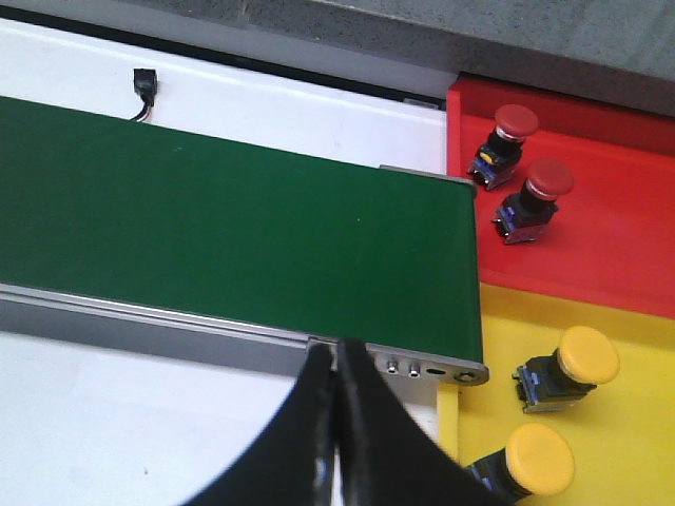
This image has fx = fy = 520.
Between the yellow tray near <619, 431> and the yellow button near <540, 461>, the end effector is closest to the yellow button.
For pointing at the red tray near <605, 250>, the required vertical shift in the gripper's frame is down.
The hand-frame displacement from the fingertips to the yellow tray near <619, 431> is 0.200 metres right, 0.189 metres down and 0.208 metres forward.
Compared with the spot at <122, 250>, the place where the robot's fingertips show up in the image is lower.
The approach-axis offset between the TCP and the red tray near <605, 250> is 0.349 metres.
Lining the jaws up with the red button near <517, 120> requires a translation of 0.152 metres right and 0.010 metres up.
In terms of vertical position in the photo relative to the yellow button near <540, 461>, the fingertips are further up.
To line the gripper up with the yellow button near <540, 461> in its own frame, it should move 0.105 metres right and 0.136 metres down.
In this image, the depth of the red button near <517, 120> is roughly 0.449 metres.
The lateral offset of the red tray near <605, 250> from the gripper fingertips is 0.242 metres right.
